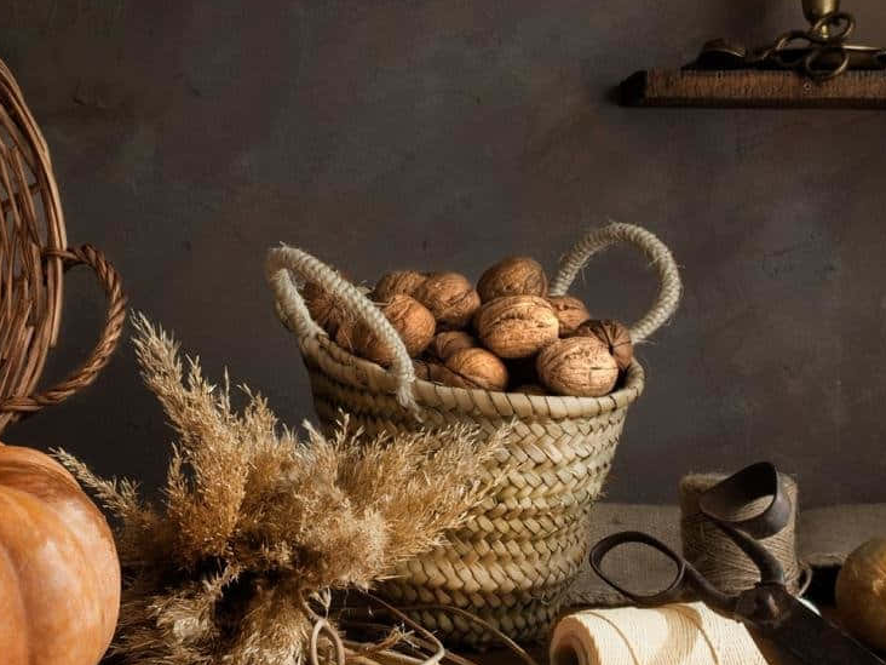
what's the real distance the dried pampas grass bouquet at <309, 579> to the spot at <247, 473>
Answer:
0.058 meters
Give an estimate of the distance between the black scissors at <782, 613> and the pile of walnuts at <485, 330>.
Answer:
0.234 meters
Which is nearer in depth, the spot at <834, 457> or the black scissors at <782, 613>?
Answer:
the black scissors at <782, 613>
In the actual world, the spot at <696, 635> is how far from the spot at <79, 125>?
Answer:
0.646 meters
